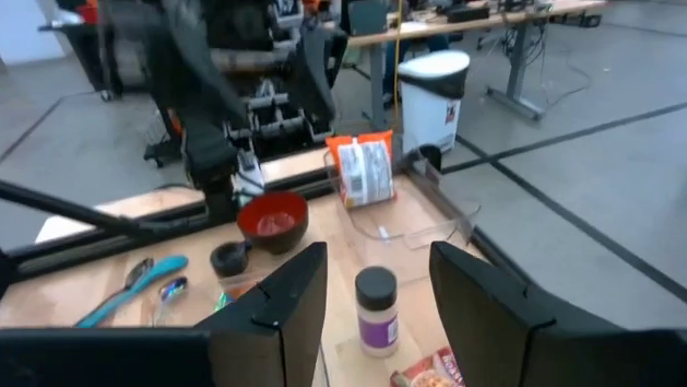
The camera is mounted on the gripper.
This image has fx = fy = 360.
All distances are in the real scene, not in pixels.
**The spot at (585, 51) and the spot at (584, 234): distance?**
In the real scene, the spot at (585, 51) and the spot at (584, 234) are separated by 311 centimetres, point to point.

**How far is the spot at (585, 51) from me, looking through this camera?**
From where the picture was taken, the spot at (585, 51) is about 378 centimetres away.

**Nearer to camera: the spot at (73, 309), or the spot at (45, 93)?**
For the spot at (73, 309) versus the spot at (45, 93), closer to the camera is the spot at (73, 309).

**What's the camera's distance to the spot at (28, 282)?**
The spot at (28, 282) lies at roughly 58 centimetres from the camera.

